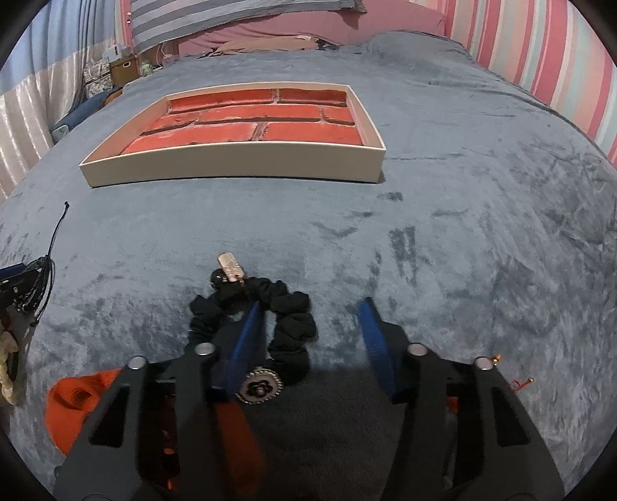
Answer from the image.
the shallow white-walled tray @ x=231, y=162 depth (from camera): 184 millimeters
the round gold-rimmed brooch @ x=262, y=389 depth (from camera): 91 millimeters
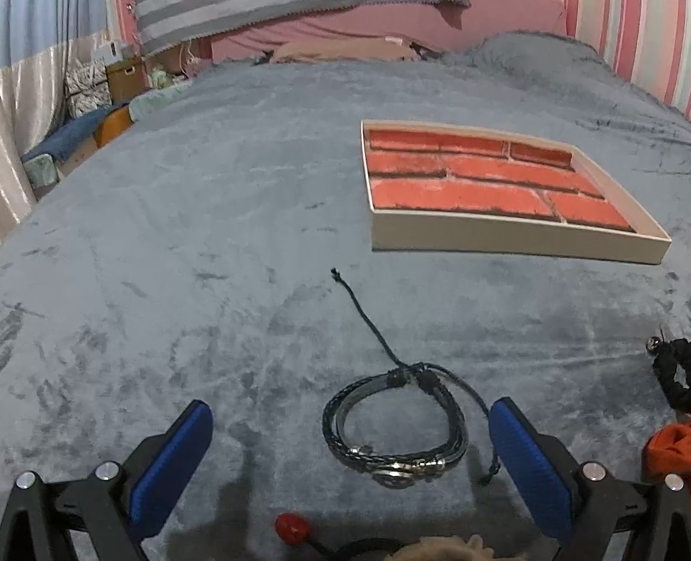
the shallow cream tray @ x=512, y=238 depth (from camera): 244 millimeters
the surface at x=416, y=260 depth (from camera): 249 millimeters
